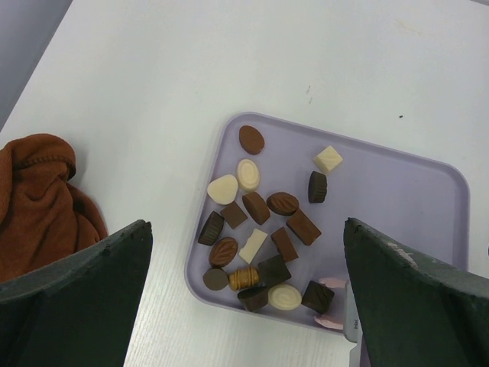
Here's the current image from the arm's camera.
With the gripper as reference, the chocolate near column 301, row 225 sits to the right.
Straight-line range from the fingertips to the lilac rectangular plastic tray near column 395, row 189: 30 centimetres.
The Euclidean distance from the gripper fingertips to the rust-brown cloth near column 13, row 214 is 25 centimetres.
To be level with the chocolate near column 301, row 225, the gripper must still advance 11 centimetres.
